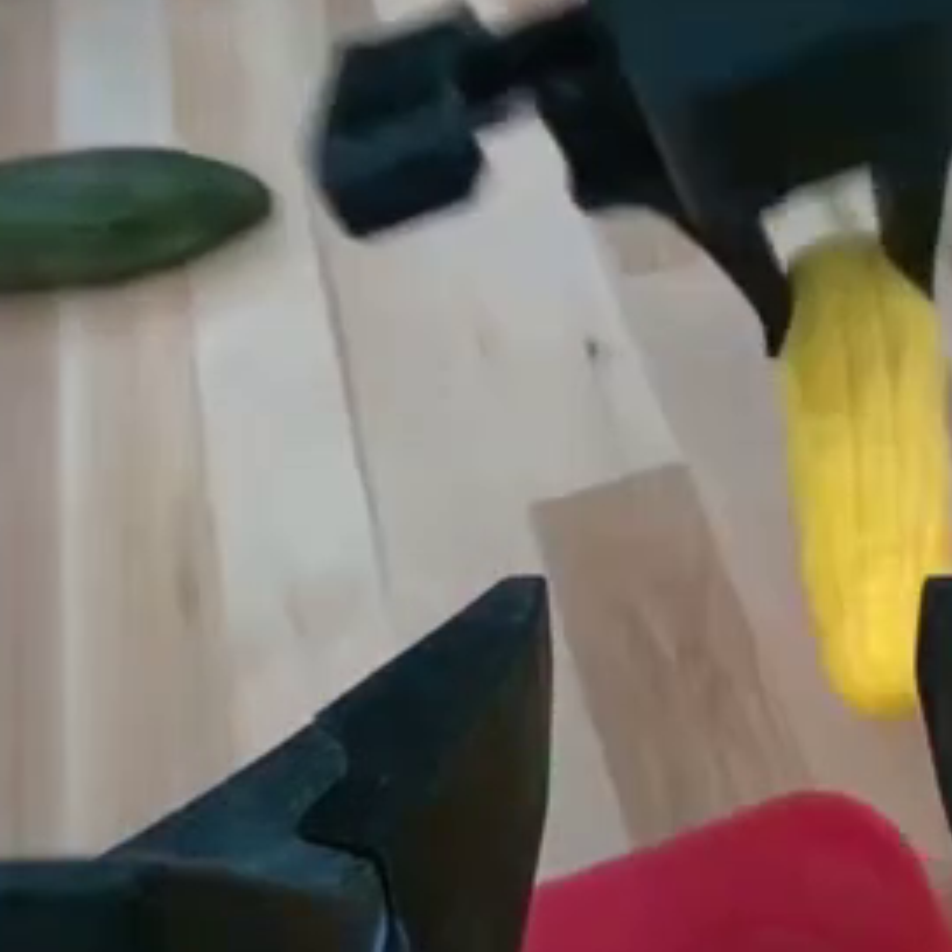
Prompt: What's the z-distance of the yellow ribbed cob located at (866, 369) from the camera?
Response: Around 24.2 cm.

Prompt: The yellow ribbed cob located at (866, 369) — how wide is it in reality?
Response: Around 3.3 cm.

